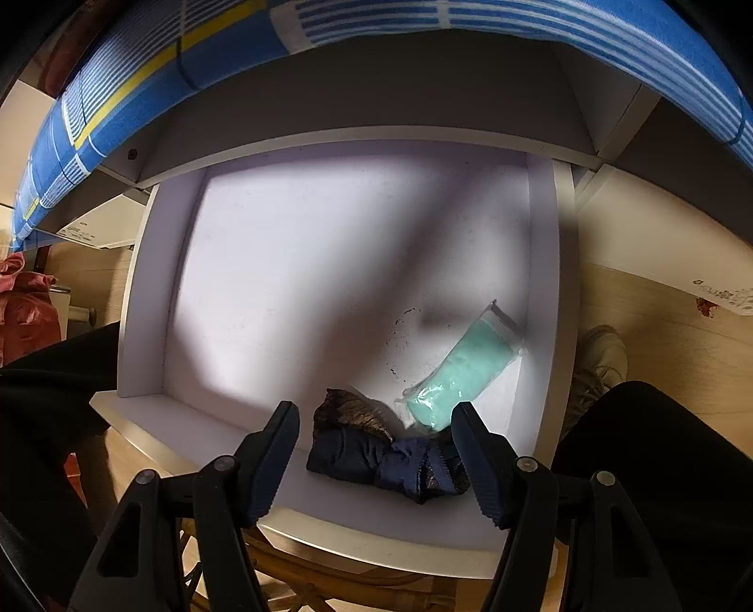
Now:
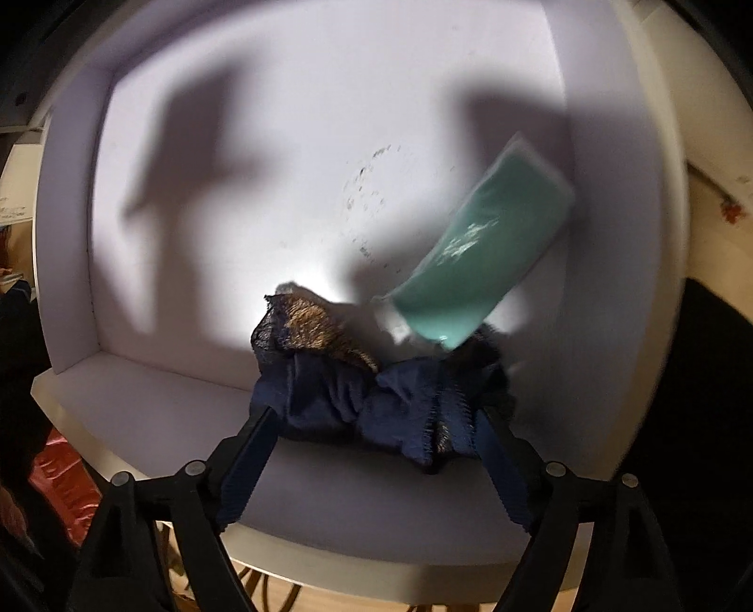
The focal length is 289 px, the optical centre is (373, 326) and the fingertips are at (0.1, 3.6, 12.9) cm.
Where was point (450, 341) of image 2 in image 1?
[436, 427]
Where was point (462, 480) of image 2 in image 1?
[442, 508]
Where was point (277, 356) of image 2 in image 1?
[331, 427]
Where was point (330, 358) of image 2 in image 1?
[364, 431]
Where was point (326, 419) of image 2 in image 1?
[359, 465]
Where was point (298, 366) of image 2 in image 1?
[345, 434]
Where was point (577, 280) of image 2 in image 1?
[520, 395]
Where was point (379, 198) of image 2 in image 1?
[405, 341]
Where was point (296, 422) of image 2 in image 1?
[340, 465]
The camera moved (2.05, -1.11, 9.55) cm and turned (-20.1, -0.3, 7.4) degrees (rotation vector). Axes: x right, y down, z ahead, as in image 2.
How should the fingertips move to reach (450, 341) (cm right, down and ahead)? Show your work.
Same point in image 1: (436, 427)
Lens distortion: too large to triangulate
Depth ≈ 12.5 cm
Right of the camera = (x - centre x) * depth / focal length = (450 - 373) * 12.5 / 289 = 3.3 cm
Down from the camera = (y - centre y) * depth / focal length = (341 - 326) * 12.5 / 289 = 0.6 cm
Offset = (right, down, depth) - fingertips = (3.3, 0.6, 12.5) - (0.1, 3.6, 12.9) = (3.2, -3.0, -0.4) cm
Between the fingers? no
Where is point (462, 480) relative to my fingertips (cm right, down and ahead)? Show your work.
Same point in image 1: (442, 508)
Lens distortion: too large to triangulate
Depth ≈ 12.4 cm
Right of the camera ≈ 4.4 cm
Down from the camera ≈ 7.7 cm
Offset = (right, down, depth) - fingertips = (4.4, 7.7, 12.4) - (0.1, 3.6, 12.9) = (4.3, 4.1, -0.5) cm
Between the fingers? no
